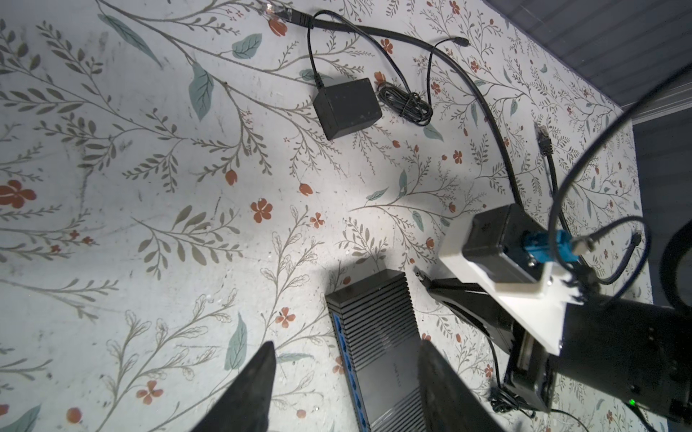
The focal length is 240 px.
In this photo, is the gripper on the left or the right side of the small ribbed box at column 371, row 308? left
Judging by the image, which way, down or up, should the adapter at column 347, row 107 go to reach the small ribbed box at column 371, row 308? down
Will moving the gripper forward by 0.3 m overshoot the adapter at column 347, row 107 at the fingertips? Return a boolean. true
